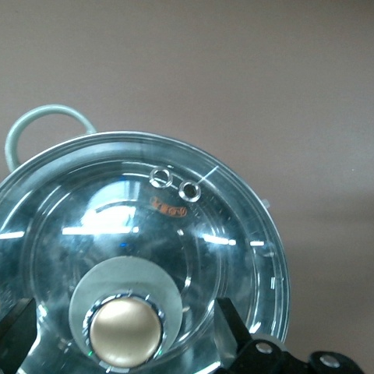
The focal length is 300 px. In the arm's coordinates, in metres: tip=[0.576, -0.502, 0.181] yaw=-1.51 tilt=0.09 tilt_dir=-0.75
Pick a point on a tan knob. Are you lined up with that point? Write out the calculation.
Tan knob: pixel (125, 333)
Where the gripper would land: (125, 304)
Gap right in the picture: about -0.001 m
Gap up in the picture: about -0.014 m
Picture right, in the arm's axes = (cos(yaw), sin(yaw)) = (cos(-1.51), sin(-1.51)) = (0.061, -0.998)
Picture up, in the arm's axes = (-sin(yaw), cos(yaw)) = (0.998, 0.061)
Move = gap right * picture right + gap up * picture up = -0.001 * (0.061, -0.998) + (-0.014) * (0.998, 0.061) = (-0.014, 0.000) m
Goal = tip + move = (0.576, -0.502) + (-0.014, 0.000) = (0.562, -0.502) m
Distance to move = sqrt((-0.014)^2 + 0.000^2) = 0.014 m
Lined up (within 0.02 m)? 0.014 < 0.02, so yes
